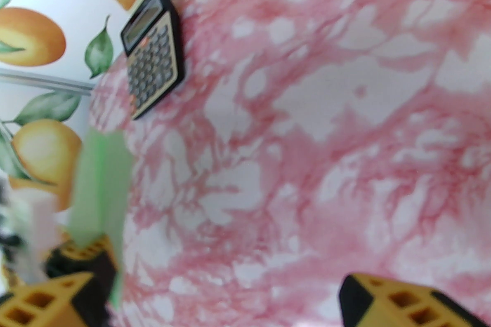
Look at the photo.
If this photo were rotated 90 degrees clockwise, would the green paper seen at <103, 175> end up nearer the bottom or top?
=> top
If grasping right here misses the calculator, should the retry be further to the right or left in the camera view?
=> left
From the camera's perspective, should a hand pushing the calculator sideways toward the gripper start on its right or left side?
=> left
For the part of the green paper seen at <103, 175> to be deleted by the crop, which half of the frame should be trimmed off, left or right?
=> left
